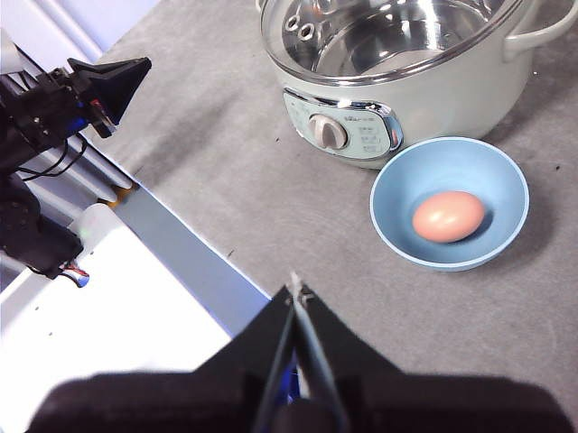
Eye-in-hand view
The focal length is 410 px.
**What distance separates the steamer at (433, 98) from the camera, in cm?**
Maybe 32.1 centimetres.

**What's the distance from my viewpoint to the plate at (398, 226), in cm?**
Approximately 37.3 centimetres.

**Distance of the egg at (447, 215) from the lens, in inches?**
Close to 13.3 inches.

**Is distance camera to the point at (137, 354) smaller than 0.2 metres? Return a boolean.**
false

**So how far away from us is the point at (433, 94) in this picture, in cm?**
The depth is 31.8 centimetres.

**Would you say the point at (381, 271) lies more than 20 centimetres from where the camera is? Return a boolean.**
true

